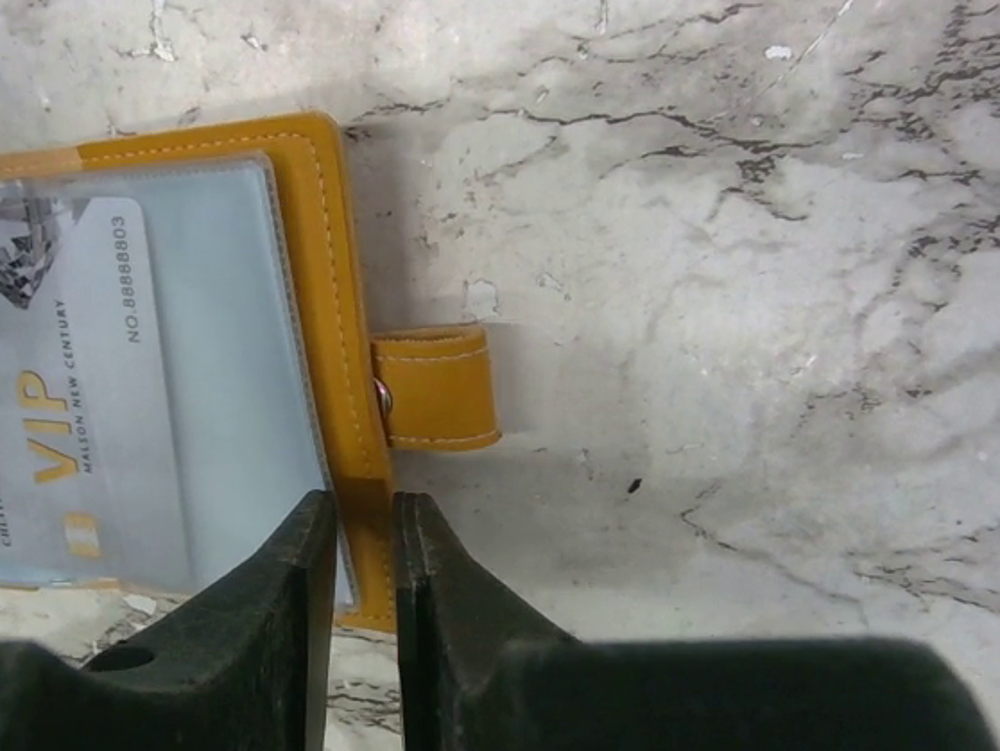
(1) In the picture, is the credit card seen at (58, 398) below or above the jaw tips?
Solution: above
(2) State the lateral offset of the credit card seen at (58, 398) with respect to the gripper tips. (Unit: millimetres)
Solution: 64mm to the left
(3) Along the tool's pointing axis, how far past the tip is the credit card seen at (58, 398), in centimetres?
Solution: 2.4cm
